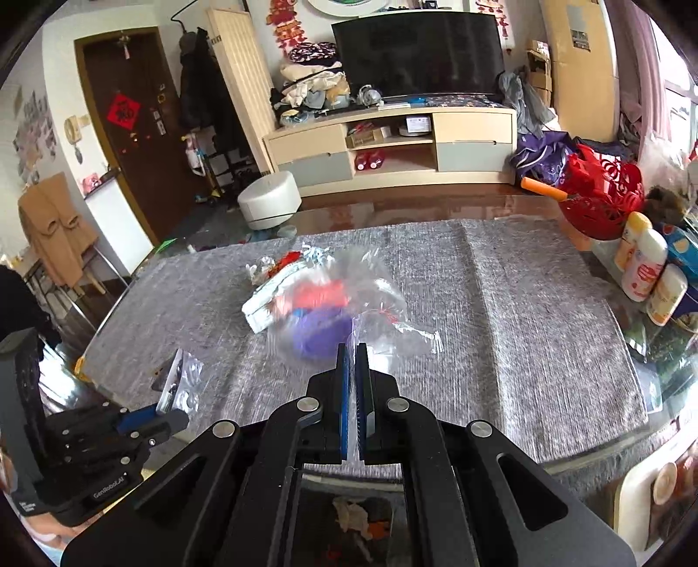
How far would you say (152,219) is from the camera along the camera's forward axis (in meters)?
1.654

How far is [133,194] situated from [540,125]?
279.7 cm

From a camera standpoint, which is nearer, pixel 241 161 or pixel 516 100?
pixel 516 100

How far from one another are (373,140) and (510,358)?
1503 millimetres

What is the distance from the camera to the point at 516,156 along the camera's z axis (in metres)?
1.150

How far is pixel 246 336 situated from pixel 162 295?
310 millimetres

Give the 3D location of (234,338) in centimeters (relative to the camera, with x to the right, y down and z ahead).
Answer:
(-16.2, 7.3, 35.6)

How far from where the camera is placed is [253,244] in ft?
1.768

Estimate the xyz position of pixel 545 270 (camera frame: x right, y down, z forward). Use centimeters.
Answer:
(28.9, -2.5, 31.8)

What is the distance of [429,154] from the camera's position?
153.6 cm

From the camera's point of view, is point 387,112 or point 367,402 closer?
point 367,402

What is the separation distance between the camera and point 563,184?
1.168ft

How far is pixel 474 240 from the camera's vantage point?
0.392 metres

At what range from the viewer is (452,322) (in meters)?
0.300

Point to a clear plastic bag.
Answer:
[384,305]

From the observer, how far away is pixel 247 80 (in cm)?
117.8

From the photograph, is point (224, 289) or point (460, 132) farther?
point (460, 132)

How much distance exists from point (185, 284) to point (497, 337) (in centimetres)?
56.7
